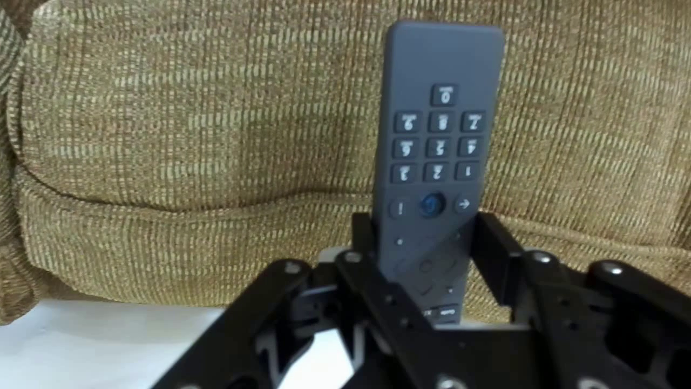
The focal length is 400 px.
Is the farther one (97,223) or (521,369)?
(97,223)

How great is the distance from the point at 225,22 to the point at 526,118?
161mm

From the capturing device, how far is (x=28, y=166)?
210 mm

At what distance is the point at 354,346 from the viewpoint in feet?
0.36

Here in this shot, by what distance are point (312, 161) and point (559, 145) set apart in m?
0.14

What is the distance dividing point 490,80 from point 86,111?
0.614ft

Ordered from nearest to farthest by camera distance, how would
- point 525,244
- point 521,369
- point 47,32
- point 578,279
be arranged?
1. point 521,369
2. point 578,279
3. point 47,32
4. point 525,244

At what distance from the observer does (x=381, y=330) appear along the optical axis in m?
0.09

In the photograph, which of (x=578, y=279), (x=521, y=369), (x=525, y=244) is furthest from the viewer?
(x=525, y=244)

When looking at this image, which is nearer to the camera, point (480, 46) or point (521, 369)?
point (521, 369)

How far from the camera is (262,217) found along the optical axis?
8.52 inches

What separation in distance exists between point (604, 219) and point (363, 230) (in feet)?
0.56

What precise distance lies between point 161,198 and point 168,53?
73 millimetres

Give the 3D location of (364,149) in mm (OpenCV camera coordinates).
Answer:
(9, -25, 211)

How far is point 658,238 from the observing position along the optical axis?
0.25 metres

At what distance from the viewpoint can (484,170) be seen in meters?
0.15

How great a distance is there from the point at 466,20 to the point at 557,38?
0.05 metres

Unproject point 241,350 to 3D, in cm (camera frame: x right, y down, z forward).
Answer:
(-2.3, 3.3, 8.6)

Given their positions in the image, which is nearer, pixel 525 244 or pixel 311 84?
pixel 311 84

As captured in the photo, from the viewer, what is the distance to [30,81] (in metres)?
0.19

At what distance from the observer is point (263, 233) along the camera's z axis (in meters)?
0.22

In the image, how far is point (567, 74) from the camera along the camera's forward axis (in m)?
0.21

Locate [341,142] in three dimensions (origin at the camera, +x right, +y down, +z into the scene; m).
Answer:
(-0.003, -0.029, 0.209)
